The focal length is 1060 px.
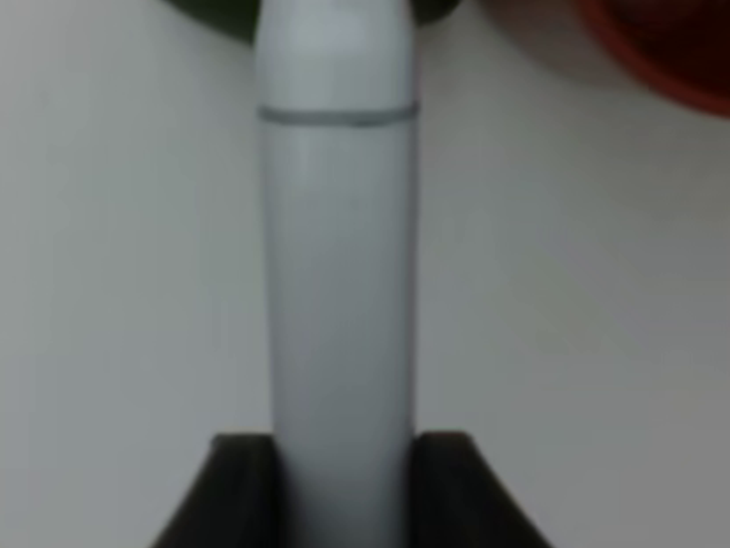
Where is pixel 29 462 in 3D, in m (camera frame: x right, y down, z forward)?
(-0.085, 0.047, 0.269)

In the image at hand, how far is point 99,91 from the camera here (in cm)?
24.9

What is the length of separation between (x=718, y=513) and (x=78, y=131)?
7.98 inches

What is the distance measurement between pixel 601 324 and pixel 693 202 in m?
0.039

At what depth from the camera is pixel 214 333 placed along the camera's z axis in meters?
0.269

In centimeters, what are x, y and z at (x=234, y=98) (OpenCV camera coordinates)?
(-3.2, -4.3, 25.5)

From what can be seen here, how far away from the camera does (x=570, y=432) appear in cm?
29.4

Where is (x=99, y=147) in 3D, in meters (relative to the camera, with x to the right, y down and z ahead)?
(-0.064, -0.030, 0.252)

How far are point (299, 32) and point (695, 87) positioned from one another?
4.01 inches

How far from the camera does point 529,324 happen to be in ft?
0.928

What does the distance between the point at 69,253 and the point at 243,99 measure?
5.7 cm

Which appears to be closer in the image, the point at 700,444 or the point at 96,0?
the point at 96,0

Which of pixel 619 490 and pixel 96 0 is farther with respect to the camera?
pixel 619 490

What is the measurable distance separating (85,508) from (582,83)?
0.542 feet

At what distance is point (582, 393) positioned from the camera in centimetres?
29.1

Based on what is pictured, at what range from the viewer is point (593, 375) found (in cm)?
29.0

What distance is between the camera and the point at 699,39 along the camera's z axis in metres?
0.257

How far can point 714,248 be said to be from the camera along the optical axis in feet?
0.940

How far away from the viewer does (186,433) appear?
274mm

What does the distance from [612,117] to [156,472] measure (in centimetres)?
14.7
